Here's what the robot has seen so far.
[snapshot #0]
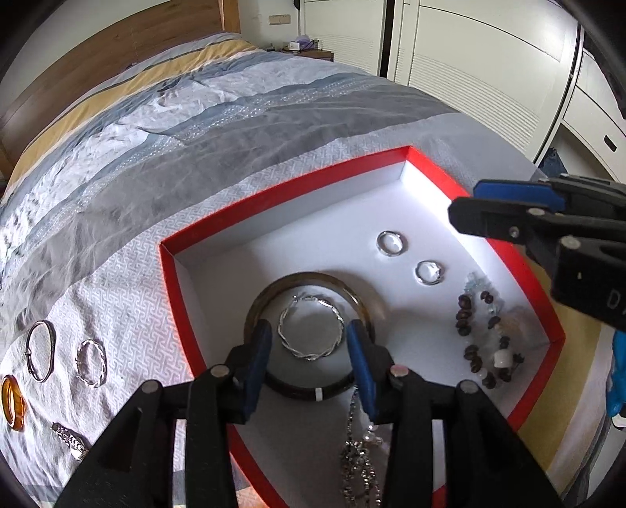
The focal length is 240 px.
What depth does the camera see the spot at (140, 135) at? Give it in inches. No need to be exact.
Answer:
around 12 inches
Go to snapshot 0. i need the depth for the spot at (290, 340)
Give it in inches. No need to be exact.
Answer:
around 5 inches
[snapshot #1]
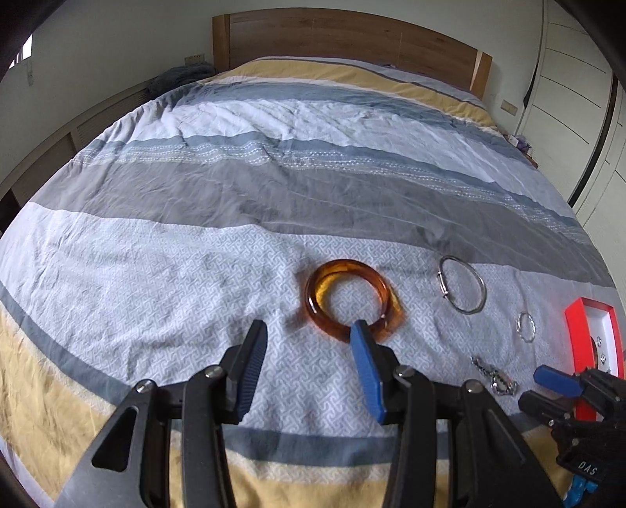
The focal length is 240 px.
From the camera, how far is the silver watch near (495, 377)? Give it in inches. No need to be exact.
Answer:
around 6 inches
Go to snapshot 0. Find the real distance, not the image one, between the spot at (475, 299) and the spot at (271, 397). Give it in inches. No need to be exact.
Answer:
around 6 inches
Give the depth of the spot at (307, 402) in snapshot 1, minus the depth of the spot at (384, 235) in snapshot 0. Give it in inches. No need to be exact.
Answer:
-1 inch
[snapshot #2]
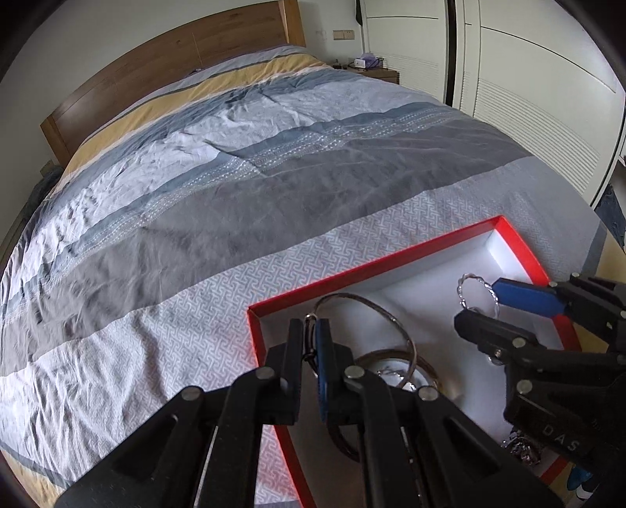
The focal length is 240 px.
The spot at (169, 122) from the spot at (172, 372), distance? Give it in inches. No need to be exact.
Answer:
around 33 inches
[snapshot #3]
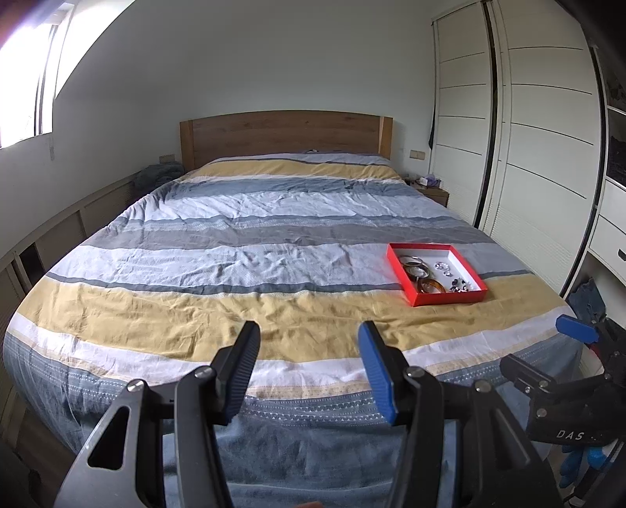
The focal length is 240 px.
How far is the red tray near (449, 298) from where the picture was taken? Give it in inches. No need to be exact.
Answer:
around 17 inches
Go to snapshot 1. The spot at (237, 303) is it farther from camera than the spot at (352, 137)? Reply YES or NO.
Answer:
NO
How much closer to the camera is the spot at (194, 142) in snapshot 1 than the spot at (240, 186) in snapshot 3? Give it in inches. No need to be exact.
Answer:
35 inches
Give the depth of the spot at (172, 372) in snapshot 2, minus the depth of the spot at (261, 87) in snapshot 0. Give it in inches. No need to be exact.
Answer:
-9 inches
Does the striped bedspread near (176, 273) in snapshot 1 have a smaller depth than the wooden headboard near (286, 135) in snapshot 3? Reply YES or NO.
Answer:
YES
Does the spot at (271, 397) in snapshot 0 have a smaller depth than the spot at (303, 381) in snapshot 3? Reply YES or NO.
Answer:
YES
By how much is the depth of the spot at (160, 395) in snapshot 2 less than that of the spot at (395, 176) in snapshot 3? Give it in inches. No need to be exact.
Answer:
57 inches
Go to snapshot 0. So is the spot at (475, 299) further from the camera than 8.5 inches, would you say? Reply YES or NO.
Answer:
NO
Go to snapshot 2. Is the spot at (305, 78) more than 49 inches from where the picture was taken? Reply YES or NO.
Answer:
NO
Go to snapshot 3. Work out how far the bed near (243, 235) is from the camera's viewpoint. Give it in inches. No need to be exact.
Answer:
around 28 inches
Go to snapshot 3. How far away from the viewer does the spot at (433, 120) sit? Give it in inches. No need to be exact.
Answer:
around 72 inches
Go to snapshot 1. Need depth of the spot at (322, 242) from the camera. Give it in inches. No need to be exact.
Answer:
around 9 inches
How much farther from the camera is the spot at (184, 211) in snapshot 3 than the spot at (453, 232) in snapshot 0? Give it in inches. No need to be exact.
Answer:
29 inches
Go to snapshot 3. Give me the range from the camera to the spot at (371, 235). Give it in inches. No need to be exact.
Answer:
around 29 inches
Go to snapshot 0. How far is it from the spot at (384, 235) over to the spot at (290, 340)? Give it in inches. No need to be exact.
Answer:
around 4 inches
